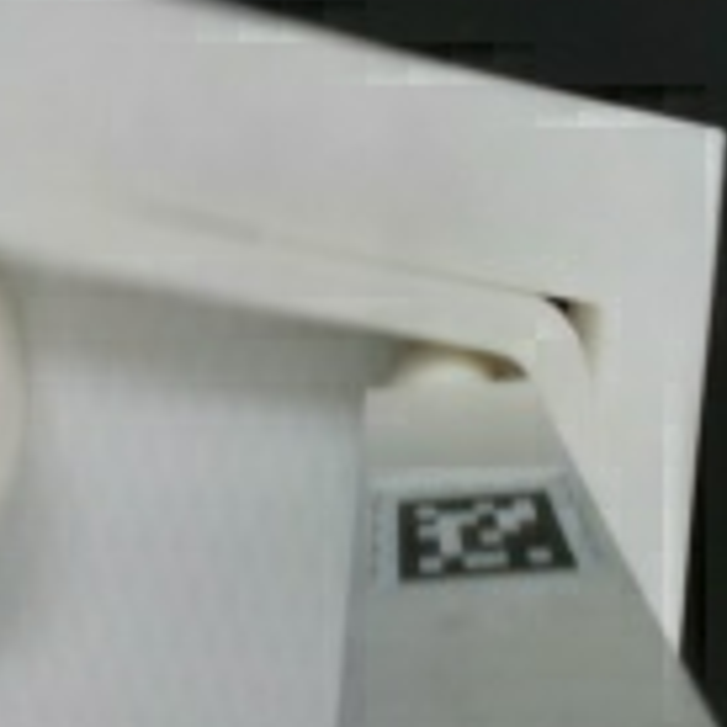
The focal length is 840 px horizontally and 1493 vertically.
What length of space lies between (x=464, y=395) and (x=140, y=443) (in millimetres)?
70

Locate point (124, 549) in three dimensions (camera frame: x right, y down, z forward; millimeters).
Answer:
(-50, 22, 184)

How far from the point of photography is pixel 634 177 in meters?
0.15

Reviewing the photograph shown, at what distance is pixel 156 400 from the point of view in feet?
0.60

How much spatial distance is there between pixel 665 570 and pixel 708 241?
0.04 metres

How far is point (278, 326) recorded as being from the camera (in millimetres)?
180

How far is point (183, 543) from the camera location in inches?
7.25

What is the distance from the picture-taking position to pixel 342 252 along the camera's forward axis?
15.5 cm

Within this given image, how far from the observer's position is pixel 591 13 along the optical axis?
17.4 cm

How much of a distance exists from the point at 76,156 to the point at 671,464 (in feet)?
0.36

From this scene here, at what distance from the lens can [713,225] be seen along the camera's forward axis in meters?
0.15

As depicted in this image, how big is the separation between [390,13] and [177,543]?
3.05 inches

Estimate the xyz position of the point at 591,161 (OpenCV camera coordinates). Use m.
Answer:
(0.042, -0.021, 0.150)

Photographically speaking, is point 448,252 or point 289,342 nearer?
point 448,252

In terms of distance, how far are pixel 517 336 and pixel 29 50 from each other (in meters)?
0.09

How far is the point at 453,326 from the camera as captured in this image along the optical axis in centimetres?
15.7

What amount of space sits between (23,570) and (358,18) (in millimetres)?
96

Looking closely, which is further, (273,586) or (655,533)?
(273,586)

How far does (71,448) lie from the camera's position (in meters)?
0.18

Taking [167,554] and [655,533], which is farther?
[167,554]

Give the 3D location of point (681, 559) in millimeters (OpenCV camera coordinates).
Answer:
(61, 21, 155)
